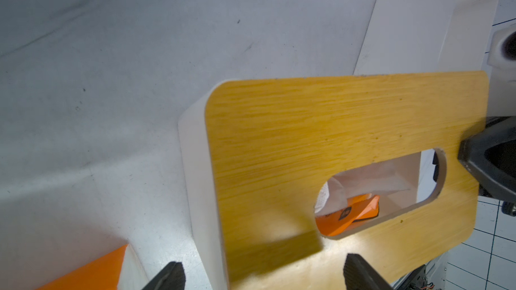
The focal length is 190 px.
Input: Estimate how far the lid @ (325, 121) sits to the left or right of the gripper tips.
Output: 3.3 cm right.
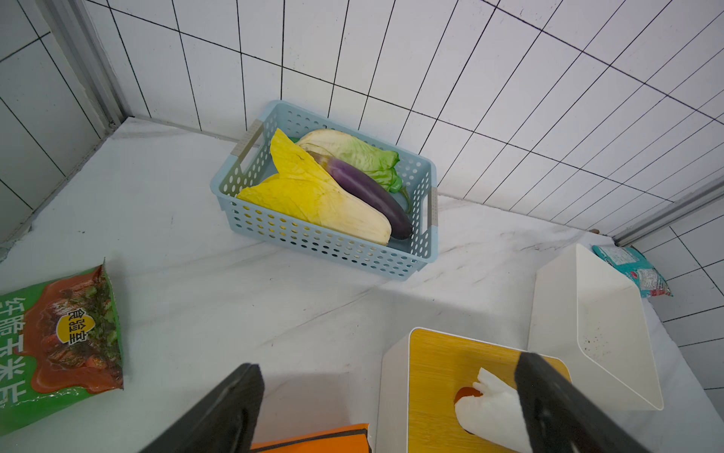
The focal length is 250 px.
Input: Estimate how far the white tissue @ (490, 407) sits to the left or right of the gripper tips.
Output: 11.9 cm right.
